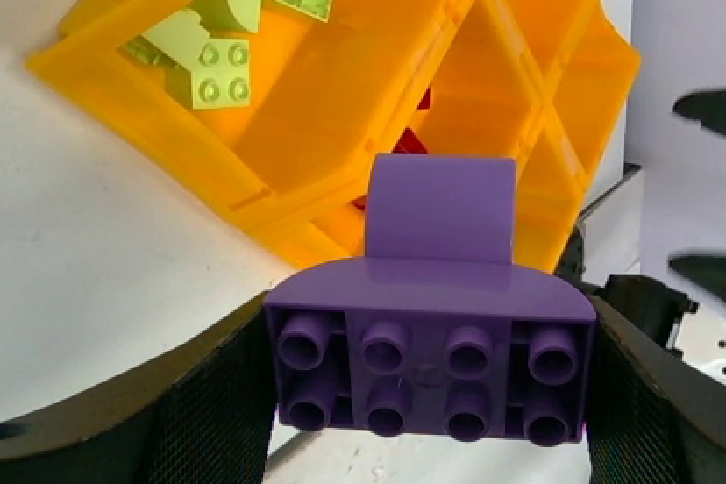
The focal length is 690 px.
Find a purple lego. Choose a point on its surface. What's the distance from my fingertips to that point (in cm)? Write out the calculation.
Where the fingertips would meet: pixel (431, 303), depth ≈ 14.9 cm
Purple lego: pixel (467, 344), depth ≈ 12.2 cm
Forward = object depth − fingertip depth = 12.2 − 14.9 = -2.7 cm
Right of the fingertips ≈ 0.7 cm
Down from the fingertips ≈ 0.4 cm
Straight-line distance = √(forward² + right² + down²) = √((-2.7)² + 0.7² + 0.4²) = 2.8 cm
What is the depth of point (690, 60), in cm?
78.9
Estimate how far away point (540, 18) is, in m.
0.482
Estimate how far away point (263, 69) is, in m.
0.353
